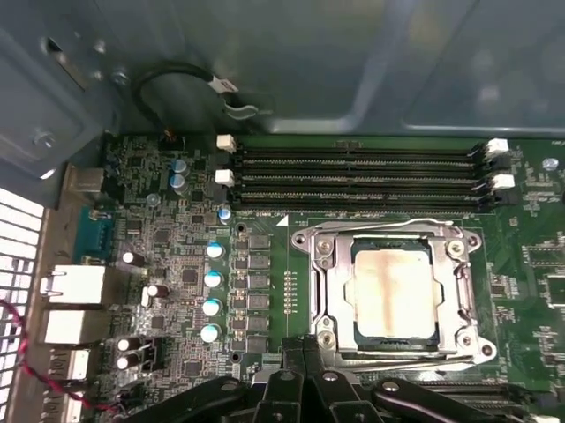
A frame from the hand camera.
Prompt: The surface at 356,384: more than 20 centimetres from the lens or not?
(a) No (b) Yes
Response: a

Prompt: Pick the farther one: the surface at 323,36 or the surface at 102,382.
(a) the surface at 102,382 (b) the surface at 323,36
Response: a

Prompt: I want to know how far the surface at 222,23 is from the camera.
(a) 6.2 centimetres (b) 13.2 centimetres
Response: b

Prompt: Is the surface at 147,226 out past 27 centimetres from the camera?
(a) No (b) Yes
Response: a

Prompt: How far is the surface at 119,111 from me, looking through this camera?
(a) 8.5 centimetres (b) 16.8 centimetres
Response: b

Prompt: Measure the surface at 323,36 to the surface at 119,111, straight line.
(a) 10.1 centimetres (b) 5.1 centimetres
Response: a

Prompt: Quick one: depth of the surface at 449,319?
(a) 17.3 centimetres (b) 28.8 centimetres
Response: a

